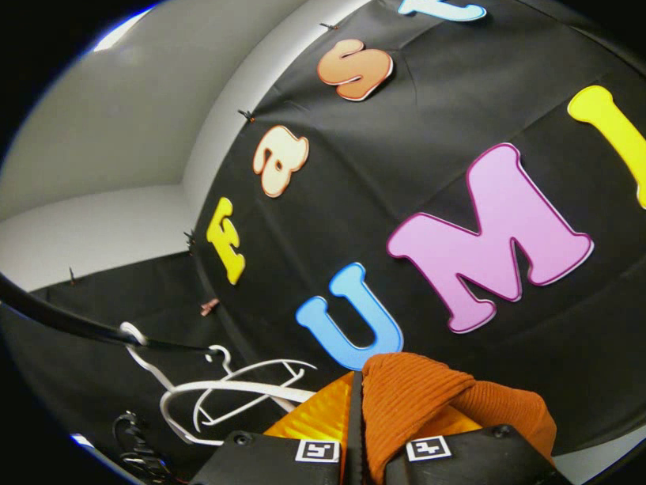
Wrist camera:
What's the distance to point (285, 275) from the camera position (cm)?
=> Approximately 73.4 centimeters.
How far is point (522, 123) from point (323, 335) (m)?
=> Approximately 0.743 meters.
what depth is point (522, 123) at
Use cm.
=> Approximately 30.8 centimeters.
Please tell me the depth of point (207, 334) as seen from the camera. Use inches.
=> Approximately 37.3 inches.
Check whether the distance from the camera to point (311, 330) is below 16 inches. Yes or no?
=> No.
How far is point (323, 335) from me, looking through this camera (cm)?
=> Approximately 65.6 centimeters.
